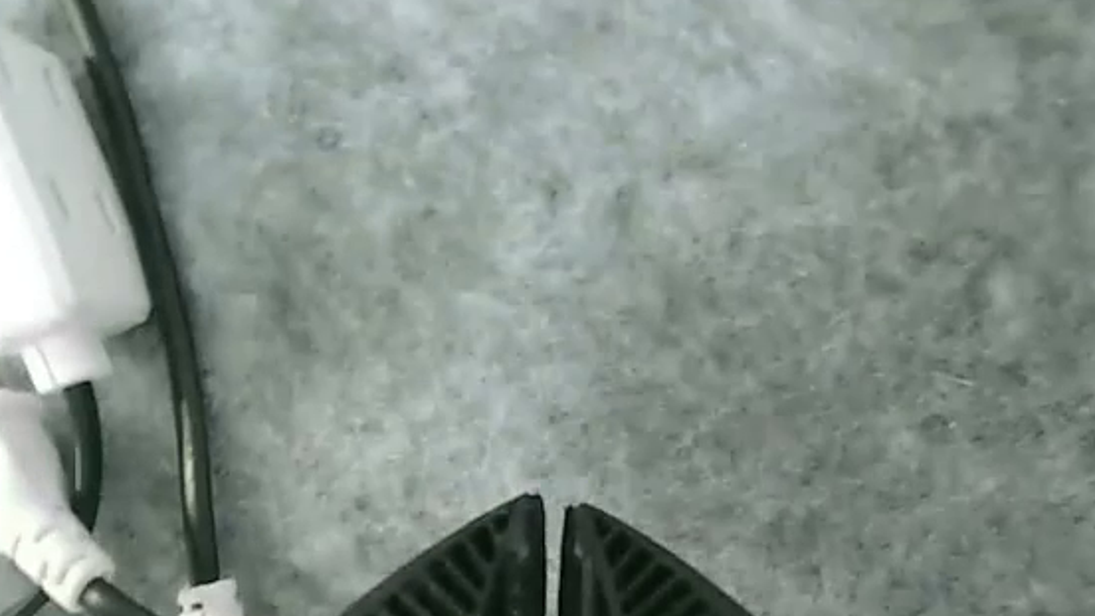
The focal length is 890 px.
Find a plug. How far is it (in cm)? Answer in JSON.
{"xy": [20, 517], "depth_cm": 13.8}
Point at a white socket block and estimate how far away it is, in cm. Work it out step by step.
Location: (56, 270)
Opposite edges: (60, 62), (60, 387)
Apparent span = 387 - 62 = 325 px
Physical span ≈ 5.2 cm
Distance from the camera = focal length · physical span / apparent span = 890 · 5.2 / 325 = 14.2 cm
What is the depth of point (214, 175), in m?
0.153
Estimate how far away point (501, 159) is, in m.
0.147
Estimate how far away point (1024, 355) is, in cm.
13.8
